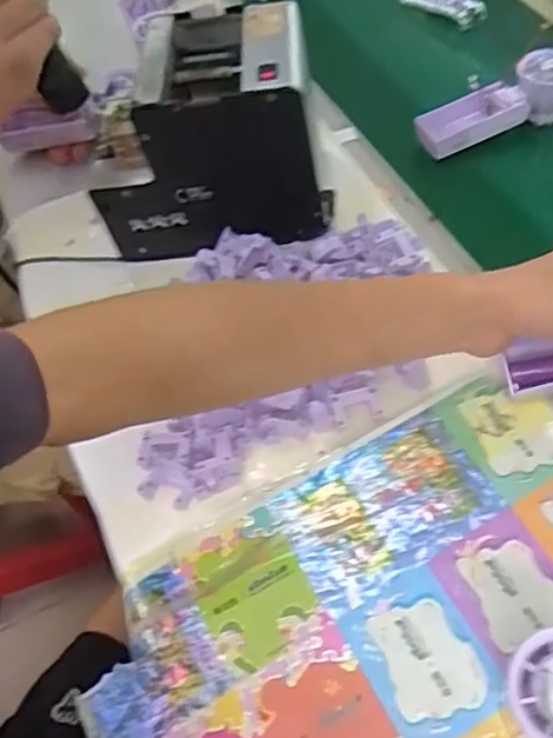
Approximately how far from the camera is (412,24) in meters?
0.893

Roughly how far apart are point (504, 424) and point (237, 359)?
204mm

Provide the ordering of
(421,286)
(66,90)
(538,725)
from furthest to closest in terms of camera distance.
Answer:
(66,90), (421,286), (538,725)

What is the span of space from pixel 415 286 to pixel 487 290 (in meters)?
0.044

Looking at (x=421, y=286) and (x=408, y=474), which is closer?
(x=421, y=286)

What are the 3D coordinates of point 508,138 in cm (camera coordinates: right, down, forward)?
(24.6, -23.8, 68.5)

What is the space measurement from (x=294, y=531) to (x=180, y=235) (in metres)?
0.290

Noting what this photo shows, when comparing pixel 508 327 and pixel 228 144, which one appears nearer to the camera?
pixel 508 327

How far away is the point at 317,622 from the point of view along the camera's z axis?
1.342 ft

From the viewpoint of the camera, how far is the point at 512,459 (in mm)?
435

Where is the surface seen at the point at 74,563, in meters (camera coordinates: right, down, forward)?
(-0.301, 0.307, 1.129)

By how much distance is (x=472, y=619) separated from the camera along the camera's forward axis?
38.8 cm

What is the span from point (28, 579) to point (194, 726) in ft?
2.762

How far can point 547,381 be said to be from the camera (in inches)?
17.26

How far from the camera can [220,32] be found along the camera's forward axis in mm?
586

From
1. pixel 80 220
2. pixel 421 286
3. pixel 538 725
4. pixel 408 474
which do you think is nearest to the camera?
pixel 538 725

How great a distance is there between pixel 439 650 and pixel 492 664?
3.1 cm

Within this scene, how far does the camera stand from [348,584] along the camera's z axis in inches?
16.43

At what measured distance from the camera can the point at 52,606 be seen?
48.37 inches

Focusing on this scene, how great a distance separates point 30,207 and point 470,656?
58.7 centimetres

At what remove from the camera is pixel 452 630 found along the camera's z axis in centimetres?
38.6

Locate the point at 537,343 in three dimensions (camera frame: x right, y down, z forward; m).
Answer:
(0.188, -0.018, 0.462)

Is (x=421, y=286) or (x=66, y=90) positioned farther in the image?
(x=66, y=90)
